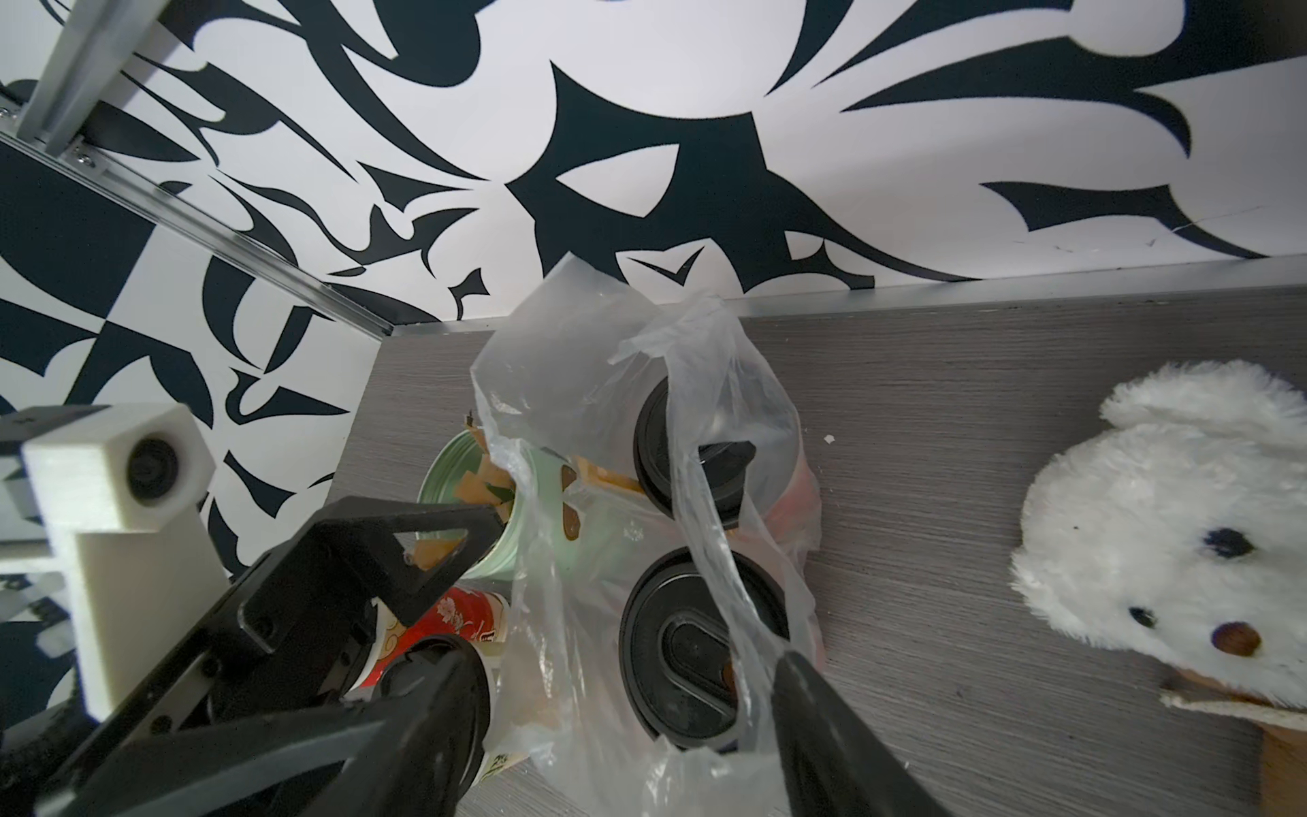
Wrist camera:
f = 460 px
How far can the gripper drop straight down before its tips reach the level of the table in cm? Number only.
30
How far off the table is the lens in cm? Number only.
40
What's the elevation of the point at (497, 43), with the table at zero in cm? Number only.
28
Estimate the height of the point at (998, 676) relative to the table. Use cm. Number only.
0
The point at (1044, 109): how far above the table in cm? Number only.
14
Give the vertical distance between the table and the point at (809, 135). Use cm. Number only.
16
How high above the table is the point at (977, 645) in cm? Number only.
0
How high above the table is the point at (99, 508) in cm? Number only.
36
